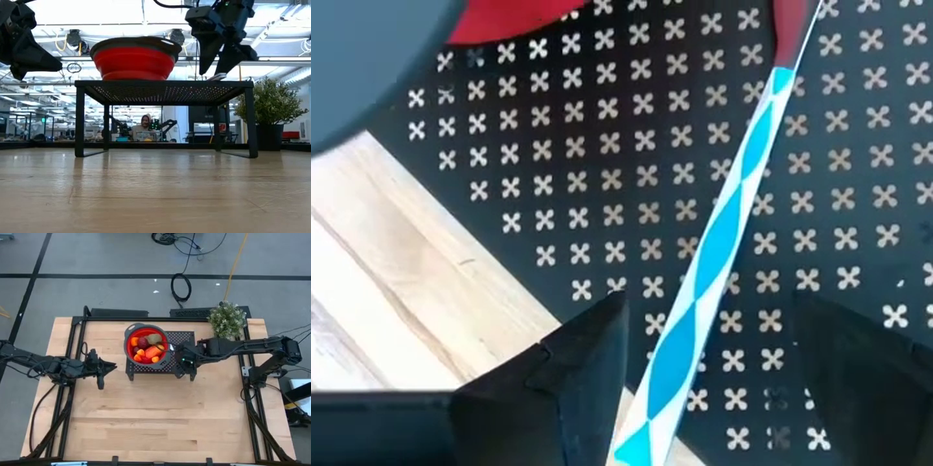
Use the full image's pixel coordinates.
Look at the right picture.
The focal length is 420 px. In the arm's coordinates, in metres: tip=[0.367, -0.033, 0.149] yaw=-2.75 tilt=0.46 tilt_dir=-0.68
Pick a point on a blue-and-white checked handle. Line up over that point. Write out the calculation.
Blue-and-white checked handle: at (708, 275)
Spot straight below the gripper: (712, 301)
Error right in the picture ~ -0.002 m
Error up in the picture ~ 0.007 m
Picture right, in the arm's axes = (cos(yaw), sin(yaw)) = (cos(-2.75), sin(-2.75)) = (-0.924, -0.382)
Picture up, in the arm's axes = (-sin(yaw), cos(yaw)) = (0.382, -0.924)
Move = error right * picture right + error up * picture up = -0.002 * (-0.924, -0.382) + 0.007 * (0.382, -0.924) = (0.005, -0.006) m
Target = tip + move = (0.367, -0.033) + (0.005, -0.006) = (0.372, -0.039) m
Distance to move = sqrt(0.005**2 + (-0.006)**2) = 0.008 m
Lined up to begin with (within 0.02 m)? 0.008 < 0.02, so yes
